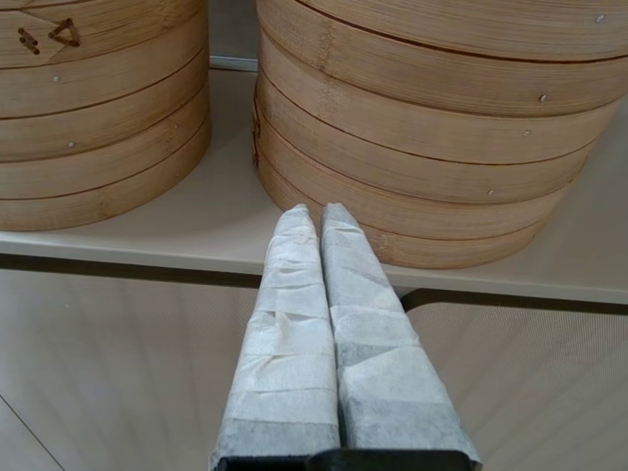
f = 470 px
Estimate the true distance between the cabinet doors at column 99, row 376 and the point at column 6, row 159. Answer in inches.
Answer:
9.9 inches
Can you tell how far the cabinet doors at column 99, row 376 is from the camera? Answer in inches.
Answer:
17.7 inches
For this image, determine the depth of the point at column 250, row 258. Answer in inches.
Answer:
12.9 inches
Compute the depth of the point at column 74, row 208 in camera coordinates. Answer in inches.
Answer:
12.8 inches
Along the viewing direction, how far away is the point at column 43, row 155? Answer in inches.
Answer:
11.3 inches
